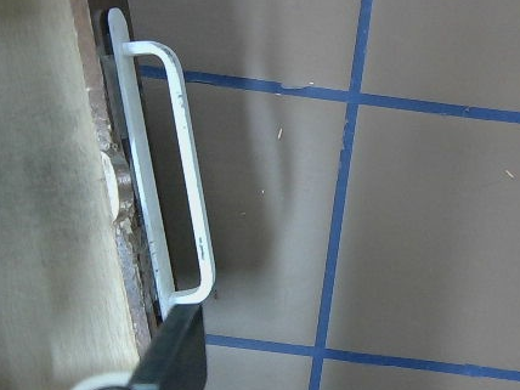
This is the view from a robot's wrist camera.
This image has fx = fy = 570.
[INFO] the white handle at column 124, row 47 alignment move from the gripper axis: 13.8 cm to the left and 7.7 cm up
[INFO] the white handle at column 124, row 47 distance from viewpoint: 33.4 cm
